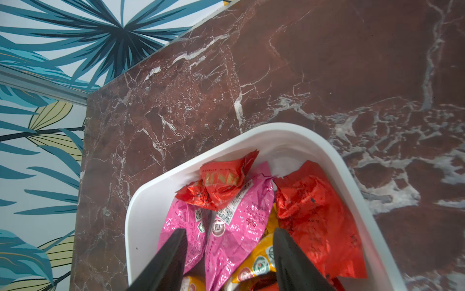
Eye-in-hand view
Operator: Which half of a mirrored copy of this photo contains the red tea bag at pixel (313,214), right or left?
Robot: Left.
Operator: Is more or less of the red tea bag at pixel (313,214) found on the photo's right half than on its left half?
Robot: More.
